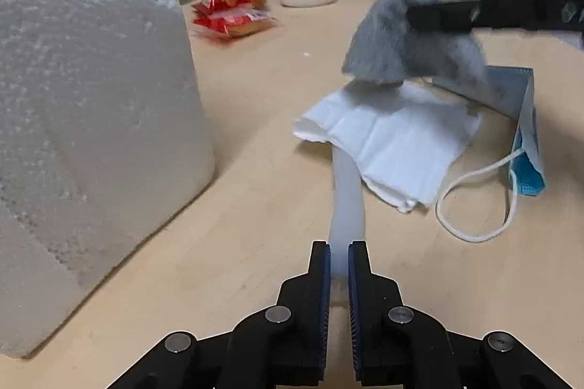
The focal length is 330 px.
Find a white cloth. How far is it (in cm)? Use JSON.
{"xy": [404, 136], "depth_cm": 20.1}
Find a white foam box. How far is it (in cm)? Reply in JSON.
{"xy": [61, 139], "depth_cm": 8.4}
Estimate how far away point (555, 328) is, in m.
0.124
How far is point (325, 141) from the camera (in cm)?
18.9
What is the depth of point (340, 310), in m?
0.134
